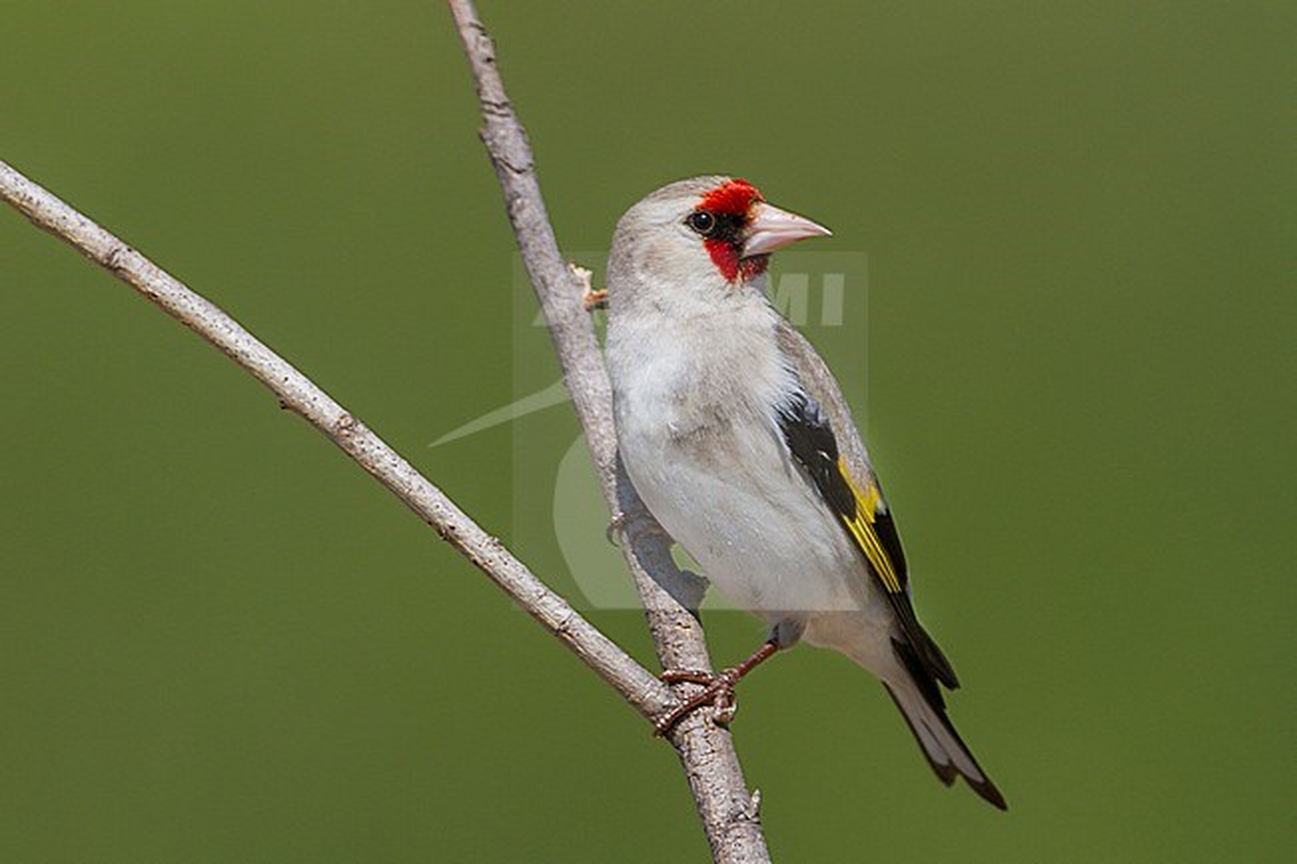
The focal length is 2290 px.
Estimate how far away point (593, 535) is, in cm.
41.7
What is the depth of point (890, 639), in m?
0.43
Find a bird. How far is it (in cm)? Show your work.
Pixel: (761, 451)
Opposite edges: (641, 200), (994, 805)
Apparent size = √((994 - 641)² + (805 - 200)²) = 700 px
Actual size ≈ 12.3 cm
Depth = focal length · actual size / apparent size = 2290 · 12.3 / 700 = 40.2 cm
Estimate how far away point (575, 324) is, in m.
0.42
